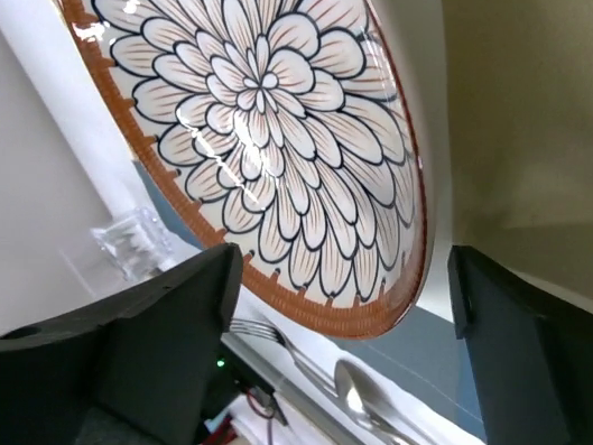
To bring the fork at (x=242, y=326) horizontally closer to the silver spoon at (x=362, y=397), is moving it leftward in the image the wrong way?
Yes.
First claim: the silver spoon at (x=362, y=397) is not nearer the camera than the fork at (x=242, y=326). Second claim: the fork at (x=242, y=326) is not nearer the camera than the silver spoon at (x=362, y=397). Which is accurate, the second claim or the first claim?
The second claim.
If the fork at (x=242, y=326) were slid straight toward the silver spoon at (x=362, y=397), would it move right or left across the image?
Right.
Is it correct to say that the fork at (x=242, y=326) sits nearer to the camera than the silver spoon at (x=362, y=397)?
No.
